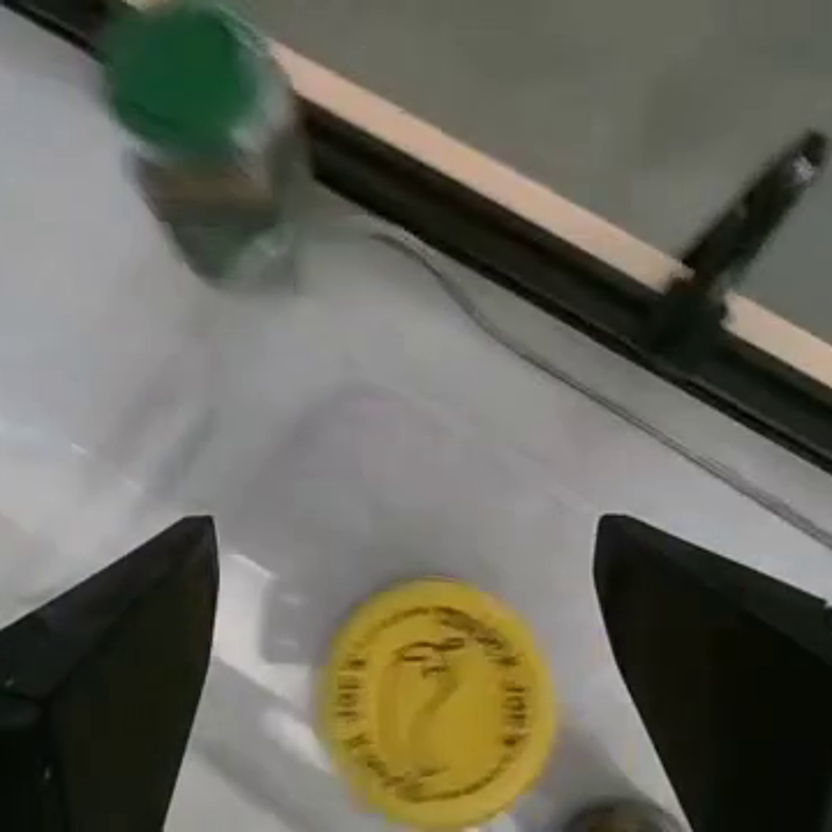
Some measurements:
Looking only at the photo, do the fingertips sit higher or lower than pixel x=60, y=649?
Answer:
higher
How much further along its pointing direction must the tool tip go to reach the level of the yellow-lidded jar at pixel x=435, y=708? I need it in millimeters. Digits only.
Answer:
29
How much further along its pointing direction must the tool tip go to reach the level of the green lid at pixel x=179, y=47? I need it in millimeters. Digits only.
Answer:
112
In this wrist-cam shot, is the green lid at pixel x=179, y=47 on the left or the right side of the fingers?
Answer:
left
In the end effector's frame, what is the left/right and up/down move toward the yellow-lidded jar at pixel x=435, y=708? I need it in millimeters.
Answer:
9 right, 55 down
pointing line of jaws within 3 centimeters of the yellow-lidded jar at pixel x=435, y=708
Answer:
no
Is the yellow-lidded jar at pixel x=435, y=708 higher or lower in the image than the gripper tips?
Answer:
lower
